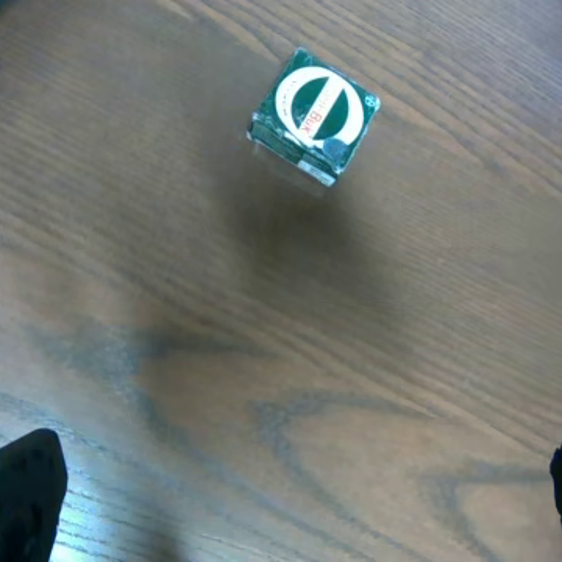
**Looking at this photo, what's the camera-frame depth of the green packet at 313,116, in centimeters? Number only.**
30.0

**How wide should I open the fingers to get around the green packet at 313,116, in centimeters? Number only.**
6.1

